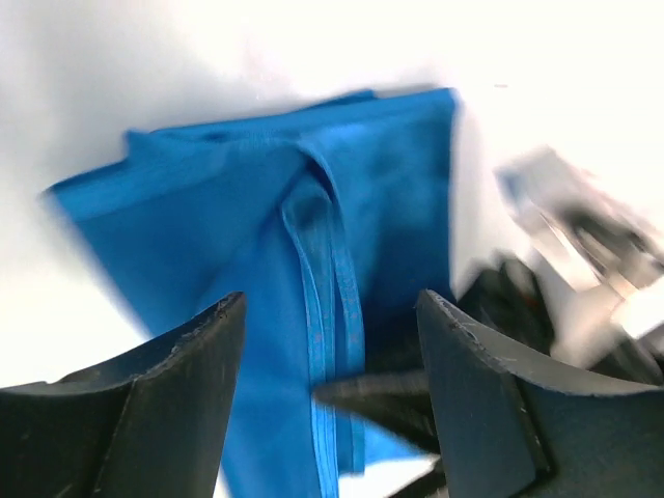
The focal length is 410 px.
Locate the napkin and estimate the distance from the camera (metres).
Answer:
[239,197], 0.162 metres

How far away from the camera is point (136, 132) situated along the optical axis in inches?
5.52

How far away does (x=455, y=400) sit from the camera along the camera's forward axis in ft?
0.344

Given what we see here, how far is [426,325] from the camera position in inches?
5.43

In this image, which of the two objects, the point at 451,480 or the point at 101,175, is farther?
the point at 101,175

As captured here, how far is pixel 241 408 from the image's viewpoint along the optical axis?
0.682 feet

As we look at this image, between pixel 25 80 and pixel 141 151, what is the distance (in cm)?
3.6

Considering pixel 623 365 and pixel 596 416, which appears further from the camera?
pixel 623 365

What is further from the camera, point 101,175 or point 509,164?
point 509,164

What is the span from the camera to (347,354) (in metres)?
0.215

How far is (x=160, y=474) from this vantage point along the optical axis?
0.078m

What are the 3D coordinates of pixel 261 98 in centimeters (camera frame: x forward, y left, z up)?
(15.6, 2.8, 5.8)

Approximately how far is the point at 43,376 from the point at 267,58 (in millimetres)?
151

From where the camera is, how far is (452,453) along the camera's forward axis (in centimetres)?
10.8

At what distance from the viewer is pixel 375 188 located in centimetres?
19.6

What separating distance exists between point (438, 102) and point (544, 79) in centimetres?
7.7

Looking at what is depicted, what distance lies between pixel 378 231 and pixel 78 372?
154mm

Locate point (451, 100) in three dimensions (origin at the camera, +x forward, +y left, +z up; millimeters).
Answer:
(196, -58, 72)
